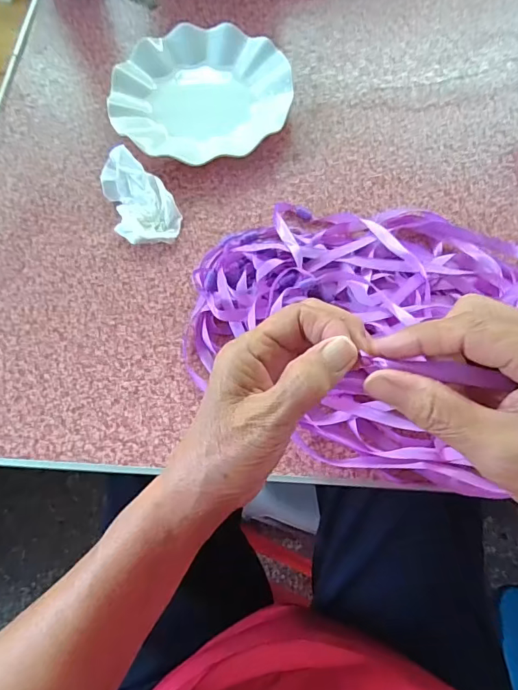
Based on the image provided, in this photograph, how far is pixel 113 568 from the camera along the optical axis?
24.1 centimetres

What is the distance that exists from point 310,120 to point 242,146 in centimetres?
9.0

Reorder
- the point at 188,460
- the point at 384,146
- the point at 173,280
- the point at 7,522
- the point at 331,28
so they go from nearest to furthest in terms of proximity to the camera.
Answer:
the point at 188,460, the point at 173,280, the point at 384,146, the point at 331,28, the point at 7,522

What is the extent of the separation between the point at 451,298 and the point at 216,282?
200mm

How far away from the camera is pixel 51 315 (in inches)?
15.24

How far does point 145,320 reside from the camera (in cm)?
38.5

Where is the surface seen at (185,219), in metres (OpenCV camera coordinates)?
(-0.070, -0.120, 0.420)

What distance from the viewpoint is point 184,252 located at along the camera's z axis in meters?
0.409

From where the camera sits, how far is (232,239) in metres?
0.397

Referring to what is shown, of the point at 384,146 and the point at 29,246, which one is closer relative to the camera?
the point at 29,246

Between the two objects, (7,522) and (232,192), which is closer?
(232,192)

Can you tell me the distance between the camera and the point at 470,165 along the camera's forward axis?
442 mm

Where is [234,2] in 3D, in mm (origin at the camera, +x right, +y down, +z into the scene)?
(-29, -407, 523)

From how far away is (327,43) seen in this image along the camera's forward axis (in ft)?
1.654

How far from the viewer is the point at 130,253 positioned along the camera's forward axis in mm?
409

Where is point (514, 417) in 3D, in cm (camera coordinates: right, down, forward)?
(10.7, 3.1, 18.5)

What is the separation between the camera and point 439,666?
40.2cm

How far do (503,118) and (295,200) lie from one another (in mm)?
246

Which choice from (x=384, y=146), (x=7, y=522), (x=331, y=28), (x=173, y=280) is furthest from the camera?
(x=7, y=522)

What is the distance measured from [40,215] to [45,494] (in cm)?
80.4

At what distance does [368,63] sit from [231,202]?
239 millimetres

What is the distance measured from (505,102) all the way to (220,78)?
306 millimetres

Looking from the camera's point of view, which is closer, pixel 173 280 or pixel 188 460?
pixel 188 460
